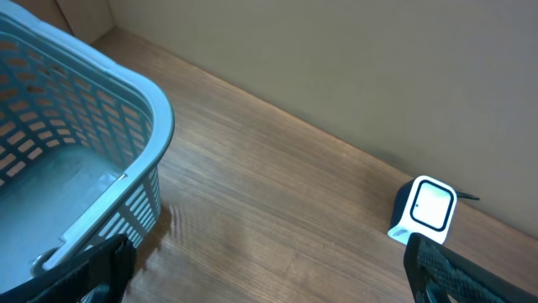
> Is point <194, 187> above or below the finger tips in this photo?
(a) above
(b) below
a
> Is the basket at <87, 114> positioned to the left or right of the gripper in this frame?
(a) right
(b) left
b
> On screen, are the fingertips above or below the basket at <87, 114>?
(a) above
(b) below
b
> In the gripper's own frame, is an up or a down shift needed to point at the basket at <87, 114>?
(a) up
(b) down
b
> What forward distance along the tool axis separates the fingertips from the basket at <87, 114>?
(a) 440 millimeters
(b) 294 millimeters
b
